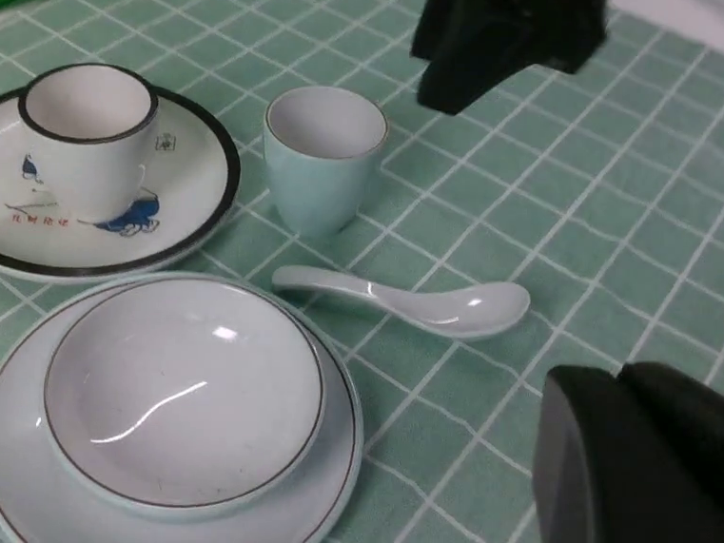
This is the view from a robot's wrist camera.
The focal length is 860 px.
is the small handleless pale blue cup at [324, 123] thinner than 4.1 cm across No.
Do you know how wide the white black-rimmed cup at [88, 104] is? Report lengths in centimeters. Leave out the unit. 6.7
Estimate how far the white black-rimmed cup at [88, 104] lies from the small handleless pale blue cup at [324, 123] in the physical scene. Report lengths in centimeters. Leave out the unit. 14.4
